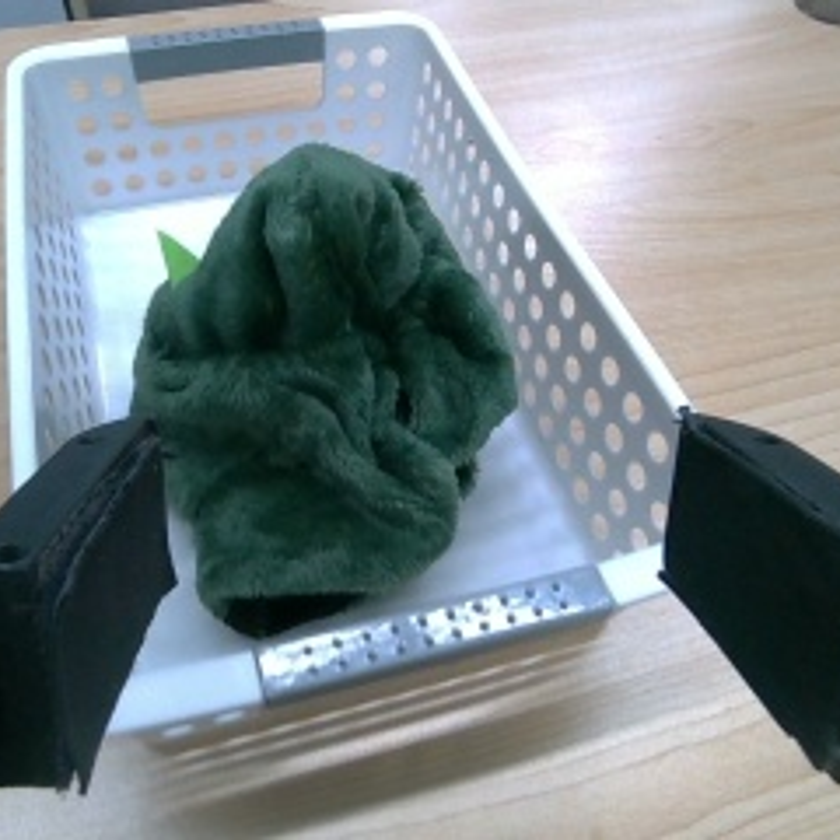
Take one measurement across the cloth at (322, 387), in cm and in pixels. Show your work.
True span ~ 11.7 cm
Edge pixels: (247, 185), (397, 585)
Span in pixels = sqrt((397 - 247)**2 + (585 - 185)**2) = 427 px
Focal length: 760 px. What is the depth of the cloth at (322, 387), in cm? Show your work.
Distance = focal length * true span / span in pixels = 760 * 11.7 / 427 = 20.8 cm
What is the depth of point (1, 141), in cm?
38.2
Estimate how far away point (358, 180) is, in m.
0.21
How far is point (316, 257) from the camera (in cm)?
20.1
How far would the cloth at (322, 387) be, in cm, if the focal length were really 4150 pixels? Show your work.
Distance = focal length * true span / span in pixels = 4150 * 11.7 / 427 = 113.7 cm
